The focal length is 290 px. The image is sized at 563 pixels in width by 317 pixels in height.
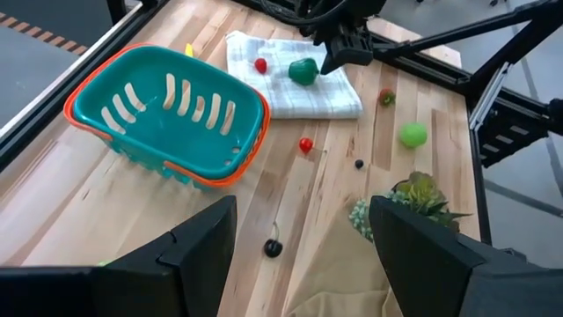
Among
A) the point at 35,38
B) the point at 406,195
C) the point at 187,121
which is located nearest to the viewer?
the point at 406,195

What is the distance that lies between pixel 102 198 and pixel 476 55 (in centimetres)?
235.7

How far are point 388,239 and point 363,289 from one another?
0.362 meters

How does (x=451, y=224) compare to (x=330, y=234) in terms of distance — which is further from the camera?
(x=330, y=234)

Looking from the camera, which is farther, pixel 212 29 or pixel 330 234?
pixel 212 29

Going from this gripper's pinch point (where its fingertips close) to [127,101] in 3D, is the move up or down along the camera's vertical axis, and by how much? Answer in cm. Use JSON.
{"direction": "up", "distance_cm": 10.8}

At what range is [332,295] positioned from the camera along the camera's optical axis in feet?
1.282

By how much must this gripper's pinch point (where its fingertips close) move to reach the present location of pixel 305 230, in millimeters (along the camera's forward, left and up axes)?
(325, -24, -86)

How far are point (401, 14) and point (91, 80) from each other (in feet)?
9.511

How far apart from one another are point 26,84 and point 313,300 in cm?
171.7

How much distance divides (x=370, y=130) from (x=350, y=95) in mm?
81

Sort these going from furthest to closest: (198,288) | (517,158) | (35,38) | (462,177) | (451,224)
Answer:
(517,158) → (35,38) → (462,177) → (451,224) → (198,288)

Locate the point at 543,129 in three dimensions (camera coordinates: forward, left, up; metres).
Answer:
(0.733, -0.676, 0.083)

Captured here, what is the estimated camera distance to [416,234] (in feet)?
0.253

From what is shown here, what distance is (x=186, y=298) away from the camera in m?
0.062

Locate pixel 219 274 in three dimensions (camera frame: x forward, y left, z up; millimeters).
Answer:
(85, 19, -34)

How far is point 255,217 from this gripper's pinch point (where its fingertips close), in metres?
0.327

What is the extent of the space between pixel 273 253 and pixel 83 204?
26.3 centimetres

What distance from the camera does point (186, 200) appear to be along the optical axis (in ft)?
1.353

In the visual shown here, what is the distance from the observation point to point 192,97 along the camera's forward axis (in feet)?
1.507

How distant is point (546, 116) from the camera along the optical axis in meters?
0.736

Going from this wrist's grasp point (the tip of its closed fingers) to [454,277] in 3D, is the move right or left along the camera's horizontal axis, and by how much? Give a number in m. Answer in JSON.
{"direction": "right", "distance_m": 0.028}

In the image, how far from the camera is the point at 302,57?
1.948 ft

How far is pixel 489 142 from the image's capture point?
801 millimetres

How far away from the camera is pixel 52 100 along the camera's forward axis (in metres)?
0.424

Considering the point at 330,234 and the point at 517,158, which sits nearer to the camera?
the point at 330,234

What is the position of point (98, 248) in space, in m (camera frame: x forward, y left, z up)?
(0.355, 0.233, -0.110)
